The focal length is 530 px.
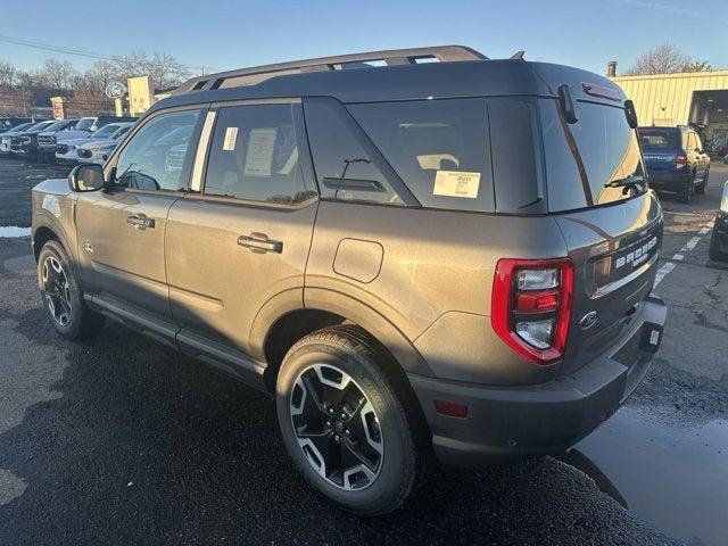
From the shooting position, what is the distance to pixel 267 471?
2771mm

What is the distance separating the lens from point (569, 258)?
1907 mm

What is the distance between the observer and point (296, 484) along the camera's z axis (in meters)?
2.69

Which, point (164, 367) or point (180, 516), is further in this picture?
point (164, 367)

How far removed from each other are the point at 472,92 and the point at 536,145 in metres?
0.33

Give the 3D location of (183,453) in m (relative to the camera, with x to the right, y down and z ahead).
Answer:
(-0.98, 0.98, 2.90)

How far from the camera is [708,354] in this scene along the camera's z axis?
4293mm

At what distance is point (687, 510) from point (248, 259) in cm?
247

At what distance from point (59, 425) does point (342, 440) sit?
183 cm

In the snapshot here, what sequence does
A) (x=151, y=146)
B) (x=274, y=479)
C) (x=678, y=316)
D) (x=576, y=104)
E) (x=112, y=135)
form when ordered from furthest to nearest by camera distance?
(x=112, y=135) → (x=678, y=316) → (x=151, y=146) → (x=274, y=479) → (x=576, y=104)

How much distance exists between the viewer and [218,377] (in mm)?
3811

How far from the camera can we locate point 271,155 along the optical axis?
277cm

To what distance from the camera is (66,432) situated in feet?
10.1

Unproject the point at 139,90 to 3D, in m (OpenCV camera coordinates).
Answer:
(-16.46, -13.38, 38.91)

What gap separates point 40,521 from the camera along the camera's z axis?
238 centimetres

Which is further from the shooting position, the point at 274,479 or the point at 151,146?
the point at 151,146

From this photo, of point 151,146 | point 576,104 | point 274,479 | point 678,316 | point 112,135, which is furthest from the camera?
point 112,135

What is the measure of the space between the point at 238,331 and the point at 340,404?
0.73 m

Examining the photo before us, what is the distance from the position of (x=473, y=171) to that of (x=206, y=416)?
88.9 inches

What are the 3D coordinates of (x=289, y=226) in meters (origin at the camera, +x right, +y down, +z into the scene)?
(-0.35, -0.22, 2.48)

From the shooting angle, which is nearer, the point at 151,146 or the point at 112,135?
the point at 151,146

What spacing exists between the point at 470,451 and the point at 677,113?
3642cm

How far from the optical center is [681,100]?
31.5 meters
